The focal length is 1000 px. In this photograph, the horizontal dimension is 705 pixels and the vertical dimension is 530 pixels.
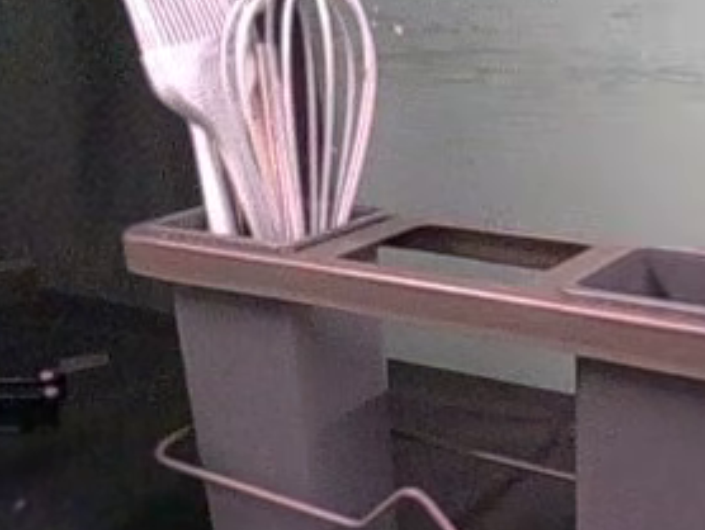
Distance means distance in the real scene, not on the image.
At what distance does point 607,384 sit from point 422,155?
72.0cm

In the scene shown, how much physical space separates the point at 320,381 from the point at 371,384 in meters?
0.025

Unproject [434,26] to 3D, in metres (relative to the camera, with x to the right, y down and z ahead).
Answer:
(0.075, -0.210, 0.908)

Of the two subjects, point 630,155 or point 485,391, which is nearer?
point 485,391

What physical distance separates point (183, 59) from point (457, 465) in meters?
0.264

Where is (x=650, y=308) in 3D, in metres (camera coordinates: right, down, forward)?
(0.070, 0.010, 0.228)

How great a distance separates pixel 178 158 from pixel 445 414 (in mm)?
486

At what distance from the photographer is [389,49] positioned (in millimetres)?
942

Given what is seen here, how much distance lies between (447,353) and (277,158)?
0.686m

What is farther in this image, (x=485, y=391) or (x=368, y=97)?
(x=485, y=391)

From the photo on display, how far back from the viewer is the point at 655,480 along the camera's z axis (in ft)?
0.792

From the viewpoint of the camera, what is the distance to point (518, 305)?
0.805 feet

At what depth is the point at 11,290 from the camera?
46.1 cm

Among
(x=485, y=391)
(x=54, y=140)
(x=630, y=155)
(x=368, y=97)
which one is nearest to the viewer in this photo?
(x=368, y=97)

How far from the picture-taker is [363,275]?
277 millimetres

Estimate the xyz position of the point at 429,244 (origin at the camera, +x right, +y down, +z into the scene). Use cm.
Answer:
(2.5, -0.6, 31.5)

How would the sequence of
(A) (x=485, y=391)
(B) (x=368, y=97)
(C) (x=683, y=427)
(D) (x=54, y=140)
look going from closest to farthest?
(C) (x=683, y=427), (B) (x=368, y=97), (A) (x=485, y=391), (D) (x=54, y=140)

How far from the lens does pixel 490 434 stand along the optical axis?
0.528 metres

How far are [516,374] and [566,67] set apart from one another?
291 millimetres

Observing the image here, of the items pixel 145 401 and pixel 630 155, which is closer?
pixel 145 401

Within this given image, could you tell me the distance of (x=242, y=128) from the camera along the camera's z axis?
1.058 feet

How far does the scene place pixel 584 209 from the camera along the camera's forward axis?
0.863 metres

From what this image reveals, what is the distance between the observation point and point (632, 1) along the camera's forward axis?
79.2 centimetres
